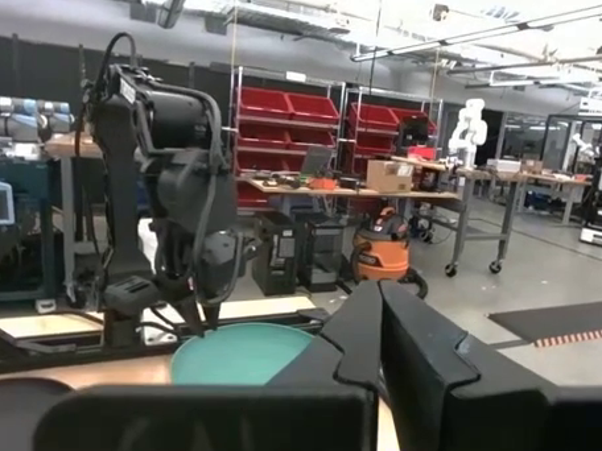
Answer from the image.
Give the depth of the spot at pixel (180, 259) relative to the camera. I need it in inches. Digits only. 18.3
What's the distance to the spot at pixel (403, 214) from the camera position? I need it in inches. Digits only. 135.4
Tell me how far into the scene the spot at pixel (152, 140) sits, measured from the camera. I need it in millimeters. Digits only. 431
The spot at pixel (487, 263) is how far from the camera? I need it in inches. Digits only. 163.6
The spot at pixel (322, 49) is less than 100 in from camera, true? no
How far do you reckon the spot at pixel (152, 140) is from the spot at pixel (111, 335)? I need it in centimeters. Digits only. 39.4
